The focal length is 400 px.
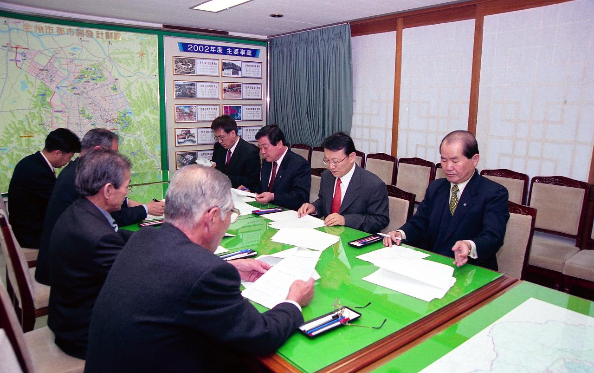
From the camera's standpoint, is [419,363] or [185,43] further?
[185,43]

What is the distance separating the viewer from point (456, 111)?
14.0 ft

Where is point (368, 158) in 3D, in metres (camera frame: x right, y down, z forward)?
(0.89, -0.35, 4.95)

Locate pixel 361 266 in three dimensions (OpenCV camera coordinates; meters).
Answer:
(0.30, 0.38, 1.87)

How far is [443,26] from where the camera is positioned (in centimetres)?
430

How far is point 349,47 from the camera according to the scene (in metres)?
5.17

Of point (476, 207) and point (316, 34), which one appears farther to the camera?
point (316, 34)

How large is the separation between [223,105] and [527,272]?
14.8 feet

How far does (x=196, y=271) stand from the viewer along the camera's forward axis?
1.10m

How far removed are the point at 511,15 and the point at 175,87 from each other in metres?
4.13

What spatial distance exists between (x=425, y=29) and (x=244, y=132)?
122 inches

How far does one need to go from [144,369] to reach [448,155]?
6.12 ft

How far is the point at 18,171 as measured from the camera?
10.2 ft

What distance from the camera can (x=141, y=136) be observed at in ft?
17.7

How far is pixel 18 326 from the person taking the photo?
1396 millimetres

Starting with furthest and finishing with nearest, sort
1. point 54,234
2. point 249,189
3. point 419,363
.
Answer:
point 249,189
point 54,234
point 419,363

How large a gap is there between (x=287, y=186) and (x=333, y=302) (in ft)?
7.13

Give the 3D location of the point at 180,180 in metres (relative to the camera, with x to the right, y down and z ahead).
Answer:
(-0.38, -0.02, 1.28)

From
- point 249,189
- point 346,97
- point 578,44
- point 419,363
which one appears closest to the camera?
point 419,363

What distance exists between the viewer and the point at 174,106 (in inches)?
220

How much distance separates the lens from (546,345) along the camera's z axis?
1.28 metres

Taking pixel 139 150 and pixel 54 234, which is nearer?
pixel 54 234

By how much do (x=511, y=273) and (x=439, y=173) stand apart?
2044mm
